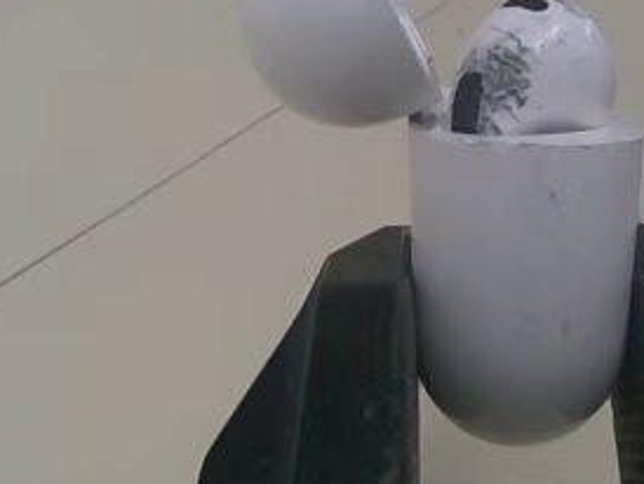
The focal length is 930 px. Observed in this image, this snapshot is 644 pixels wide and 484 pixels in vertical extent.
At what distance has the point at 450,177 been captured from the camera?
74mm

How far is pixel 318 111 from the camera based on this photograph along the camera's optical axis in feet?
0.272

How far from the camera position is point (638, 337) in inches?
3.04

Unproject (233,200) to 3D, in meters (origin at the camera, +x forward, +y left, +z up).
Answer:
(0.317, 0.029, 0.014)

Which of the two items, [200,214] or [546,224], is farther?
[200,214]

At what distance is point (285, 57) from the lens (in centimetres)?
7.8

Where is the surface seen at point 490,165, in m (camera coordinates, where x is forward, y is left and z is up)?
(0.070, -0.013, 0.006)

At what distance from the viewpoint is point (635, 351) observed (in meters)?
0.078

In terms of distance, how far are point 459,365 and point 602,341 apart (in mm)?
12

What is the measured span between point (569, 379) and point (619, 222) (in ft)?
0.046

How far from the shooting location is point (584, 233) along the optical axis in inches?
2.86

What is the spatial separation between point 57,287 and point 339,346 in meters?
0.226

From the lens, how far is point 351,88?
3.10 inches

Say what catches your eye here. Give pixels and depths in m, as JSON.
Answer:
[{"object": "case", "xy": [525, 299], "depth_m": 0.074}]

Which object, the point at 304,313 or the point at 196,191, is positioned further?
the point at 196,191

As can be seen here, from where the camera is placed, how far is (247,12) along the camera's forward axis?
0.262 ft

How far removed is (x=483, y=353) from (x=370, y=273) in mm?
12
